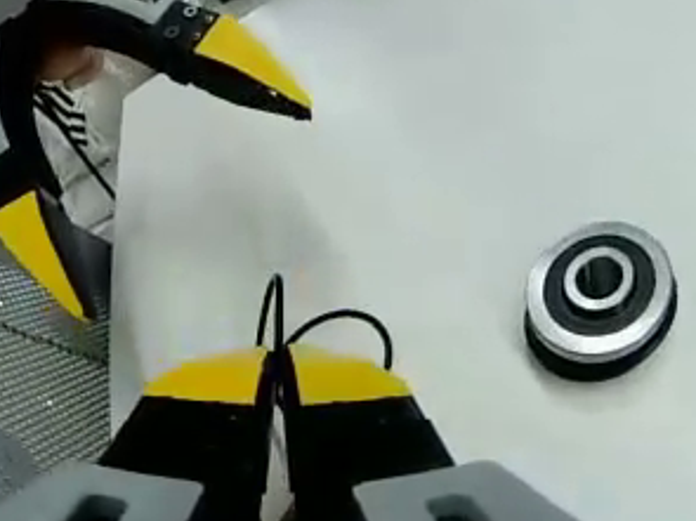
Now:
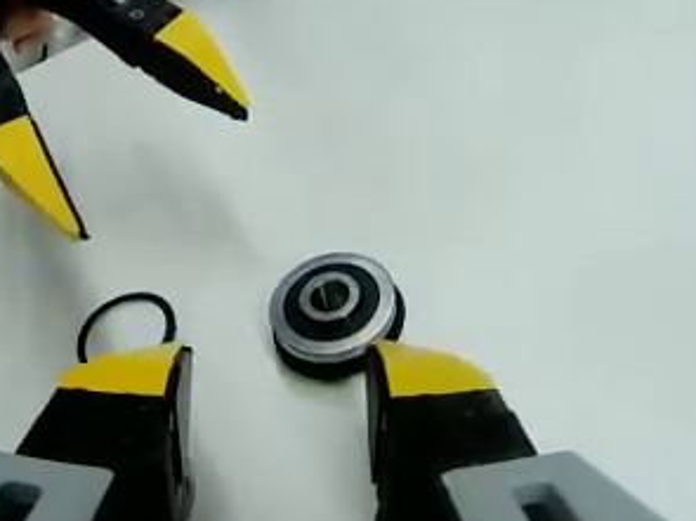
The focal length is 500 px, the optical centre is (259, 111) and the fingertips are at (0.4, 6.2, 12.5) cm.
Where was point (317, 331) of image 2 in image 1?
[582, 322]
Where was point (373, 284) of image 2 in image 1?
[648, 262]
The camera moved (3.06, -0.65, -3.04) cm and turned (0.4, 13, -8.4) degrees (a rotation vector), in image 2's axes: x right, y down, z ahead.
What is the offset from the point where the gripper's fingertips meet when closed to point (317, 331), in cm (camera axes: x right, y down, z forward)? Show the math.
Match in image 1: (582, 322)
Lens distortion: too large to triangulate
Depth: about 14.2 cm
Right of the camera: about 1.8 cm
Down from the camera: about 6.8 cm
From the fingertips = (right, down, depth) - fingertips = (1.8, 6.8, 14.2) - (0.4, 6.2, 12.5) = (1.4, 0.6, 1.7) cm
Is that point where the fingertips would close? no
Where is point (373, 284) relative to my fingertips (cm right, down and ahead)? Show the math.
Match in image 1: (648, 262)
Lens distortion: too large to triangulate
Depth: about 15.1 cm
Right of the camera: about 3.7 cm
Down from the camera: about 5.6 cm
From the fingertips = (right, down, depth) - fingertips = (3.7, 5.6, 15.1) - (0.4, 6.2, 12.5) = (3.3, -0.6, 2.6) cm
Is that point where the fingertips would close? no
